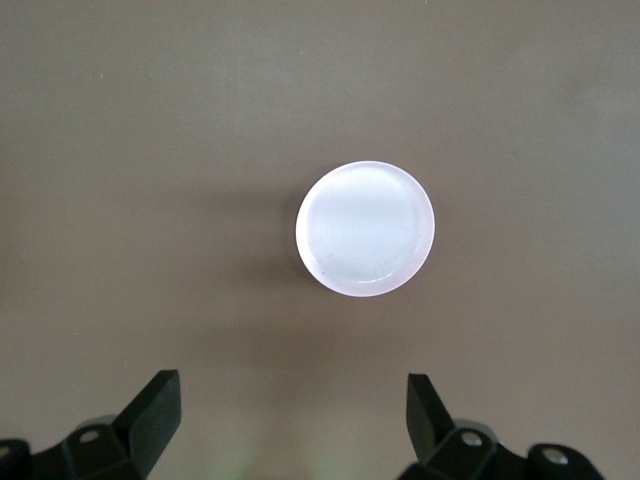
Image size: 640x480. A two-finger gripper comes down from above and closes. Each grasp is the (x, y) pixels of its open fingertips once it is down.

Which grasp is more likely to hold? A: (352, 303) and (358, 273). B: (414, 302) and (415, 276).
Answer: A

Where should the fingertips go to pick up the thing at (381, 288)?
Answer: [[302, 270], [323, 256]]

